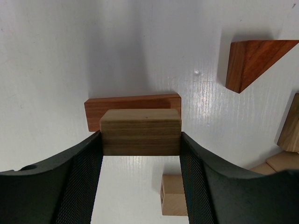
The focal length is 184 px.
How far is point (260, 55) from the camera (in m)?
0.142
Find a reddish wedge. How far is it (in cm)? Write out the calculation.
Pixel: (252, 58)
Edge pixels: (243, 41), (267, 69)
Size in pixels = sqrt((267 - 243)**2 + (69 - 41)**2) = 37 px
Actual size ~ 3.0 cm
Depth = focal length * actual size / size in pixels = 184 * 3.0 / 37 = 14.9 cm
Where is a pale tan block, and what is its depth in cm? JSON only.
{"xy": [140, 128], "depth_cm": 13.4}
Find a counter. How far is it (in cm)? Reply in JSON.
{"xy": [56, 56], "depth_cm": 16.6}
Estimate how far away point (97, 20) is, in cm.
15.8
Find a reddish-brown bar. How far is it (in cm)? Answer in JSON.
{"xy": [133, 102], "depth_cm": 17.1}
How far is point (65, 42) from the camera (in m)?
0.163
